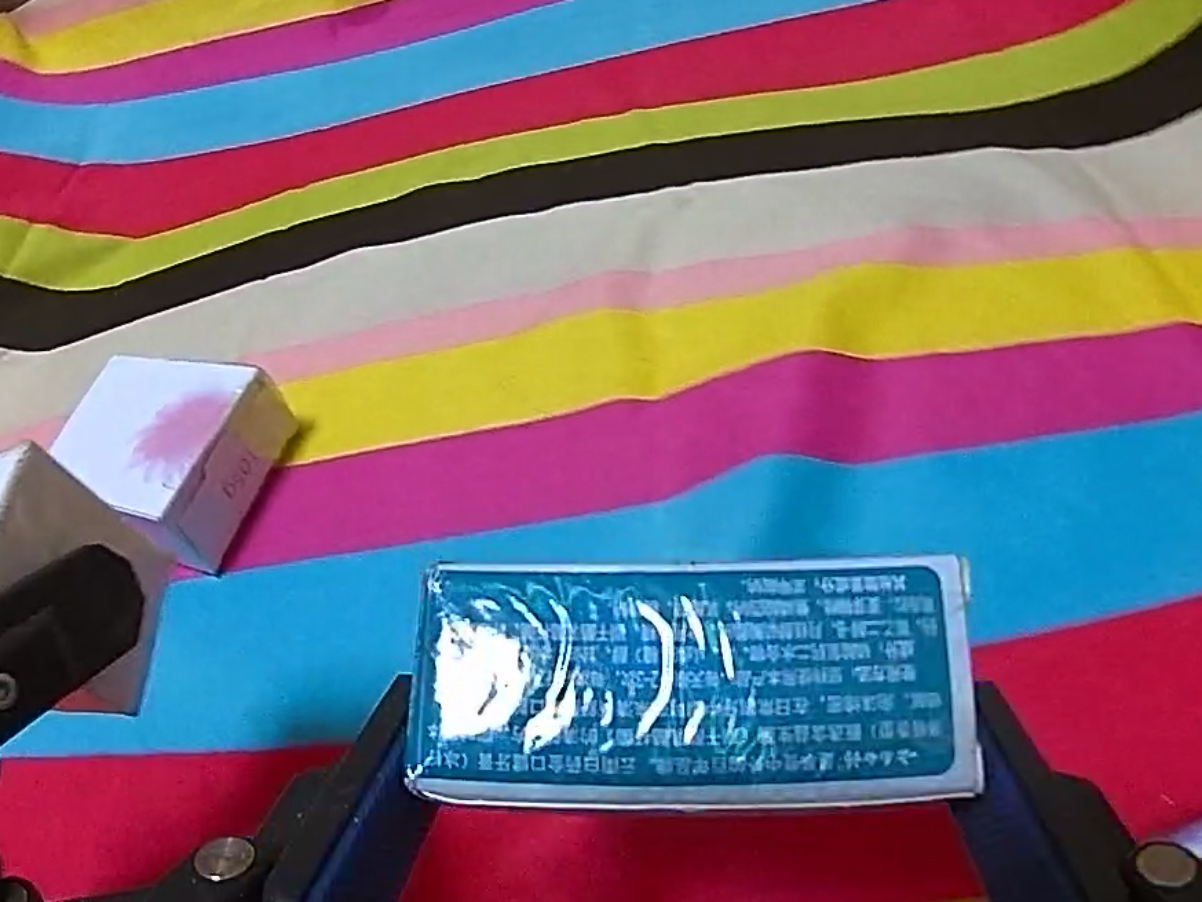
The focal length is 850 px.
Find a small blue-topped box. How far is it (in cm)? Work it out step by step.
Position in the image: (825, 679)
Endpoints: (690, 565), (694, 807)
Span in pixels = √((694 − 690)² + (807 − 565)²) = 242 px
Real span ≈ 2.8 cm
Distance = focal length × real span ÷ span in pixels = 850 × 2.8 ÷ 242 = 9.8 cm
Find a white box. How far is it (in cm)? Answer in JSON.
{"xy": [174, 442], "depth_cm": 24.3}
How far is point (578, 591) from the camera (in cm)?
9.9
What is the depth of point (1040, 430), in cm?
25.0
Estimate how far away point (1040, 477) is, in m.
0.240
